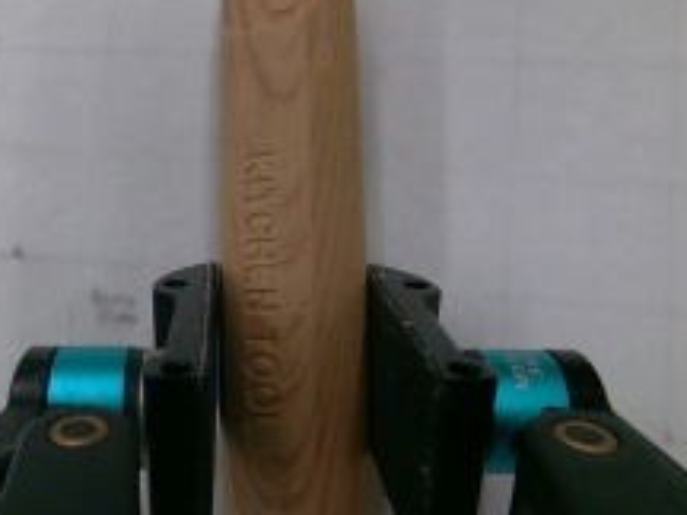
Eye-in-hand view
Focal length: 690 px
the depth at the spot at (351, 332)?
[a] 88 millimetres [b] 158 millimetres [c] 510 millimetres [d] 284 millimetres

a

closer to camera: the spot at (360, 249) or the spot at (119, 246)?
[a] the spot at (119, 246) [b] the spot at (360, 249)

b

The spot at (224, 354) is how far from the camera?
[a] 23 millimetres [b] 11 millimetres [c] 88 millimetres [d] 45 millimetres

c

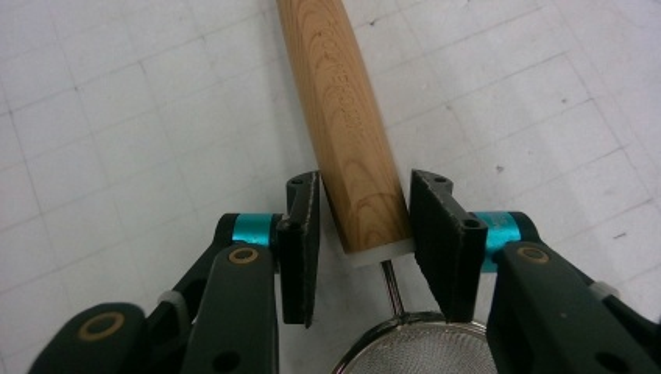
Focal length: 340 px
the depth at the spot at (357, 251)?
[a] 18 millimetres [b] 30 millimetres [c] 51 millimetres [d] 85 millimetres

d

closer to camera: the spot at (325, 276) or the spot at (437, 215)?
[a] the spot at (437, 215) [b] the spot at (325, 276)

a

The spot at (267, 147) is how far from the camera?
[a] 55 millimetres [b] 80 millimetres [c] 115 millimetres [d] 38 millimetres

c

